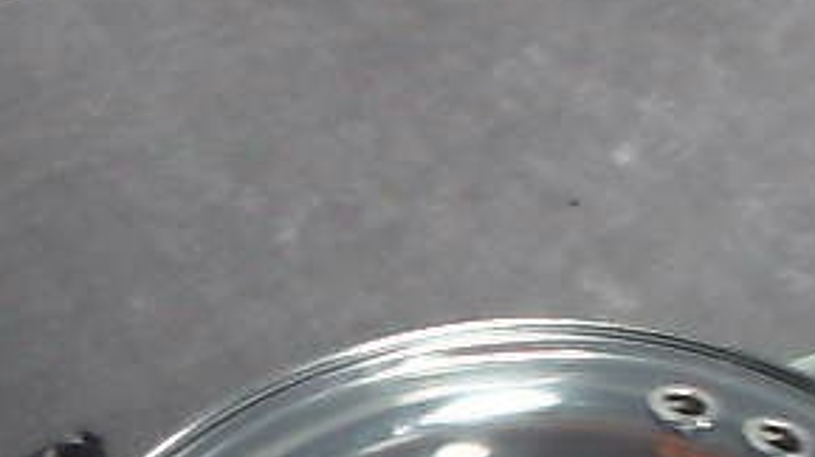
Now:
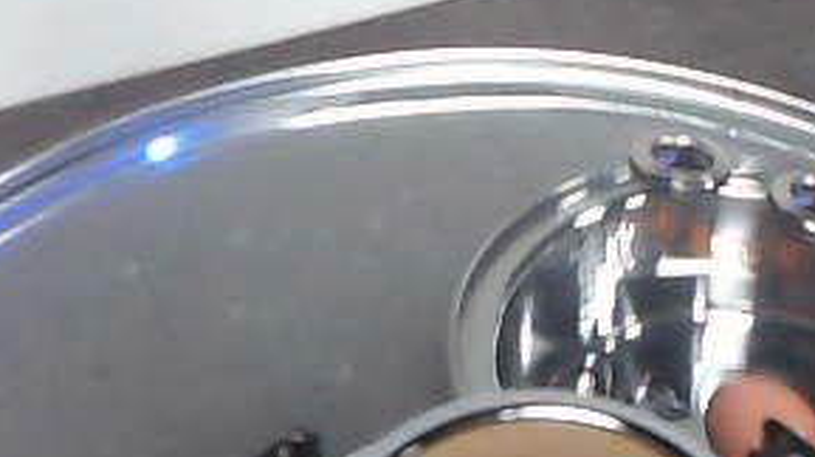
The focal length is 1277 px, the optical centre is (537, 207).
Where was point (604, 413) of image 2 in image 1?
moved
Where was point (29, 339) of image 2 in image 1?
out of view
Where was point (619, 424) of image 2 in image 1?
moved
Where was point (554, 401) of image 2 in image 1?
moved
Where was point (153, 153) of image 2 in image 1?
out of view
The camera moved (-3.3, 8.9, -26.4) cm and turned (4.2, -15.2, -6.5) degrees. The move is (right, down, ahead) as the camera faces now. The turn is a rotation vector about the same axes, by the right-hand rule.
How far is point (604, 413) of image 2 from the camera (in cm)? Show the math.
Same point in image 1: it moved, so can't triangulate
Estimated depth ≈ 11.4 cm
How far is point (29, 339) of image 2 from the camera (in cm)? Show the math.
Same point in image 1: out of view, so can't triangulate
Estimated depth ≈ 18.8 cm
